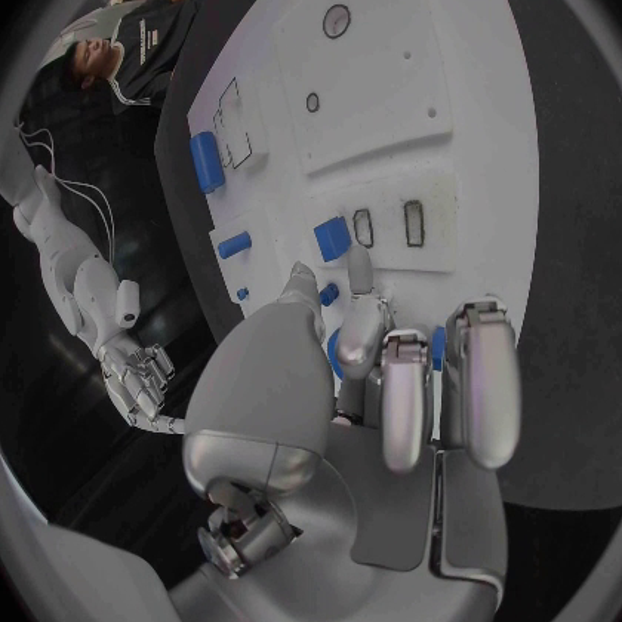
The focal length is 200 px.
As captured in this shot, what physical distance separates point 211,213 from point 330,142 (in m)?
0.22

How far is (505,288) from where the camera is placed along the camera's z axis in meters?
0.09

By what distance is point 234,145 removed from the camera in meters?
0.16

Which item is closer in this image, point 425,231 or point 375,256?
point 425,231

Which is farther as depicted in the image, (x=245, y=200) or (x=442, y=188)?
(x=245, y=200)

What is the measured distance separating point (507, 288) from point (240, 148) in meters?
0.23

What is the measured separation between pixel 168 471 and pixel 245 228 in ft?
2.62

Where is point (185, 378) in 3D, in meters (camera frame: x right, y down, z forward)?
(-0.675, 0.287, 0.951)

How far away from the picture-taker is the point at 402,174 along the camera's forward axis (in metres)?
0.10

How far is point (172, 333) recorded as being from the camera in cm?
88.5

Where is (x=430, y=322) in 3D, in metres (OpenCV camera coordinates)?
(0.085, 0.007, 0.128)

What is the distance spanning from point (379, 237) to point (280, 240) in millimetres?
103

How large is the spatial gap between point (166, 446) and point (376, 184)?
990 mm

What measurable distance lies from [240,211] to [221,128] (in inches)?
3.18

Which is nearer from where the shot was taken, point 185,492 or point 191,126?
point 191,126

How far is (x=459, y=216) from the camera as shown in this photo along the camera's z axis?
92mm

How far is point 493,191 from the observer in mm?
73

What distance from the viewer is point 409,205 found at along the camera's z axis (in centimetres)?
10.3

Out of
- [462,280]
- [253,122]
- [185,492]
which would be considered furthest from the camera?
[185,492]

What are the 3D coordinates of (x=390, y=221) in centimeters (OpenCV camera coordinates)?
(4.9, -4.5, 11.4)

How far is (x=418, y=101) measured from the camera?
0.08 meters

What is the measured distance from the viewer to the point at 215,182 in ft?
0.68

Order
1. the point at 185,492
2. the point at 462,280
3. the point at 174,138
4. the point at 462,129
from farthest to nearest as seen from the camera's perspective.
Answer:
the point at 185,492 > the point at 174,138 > the point at 462,280 > the point at 462,129
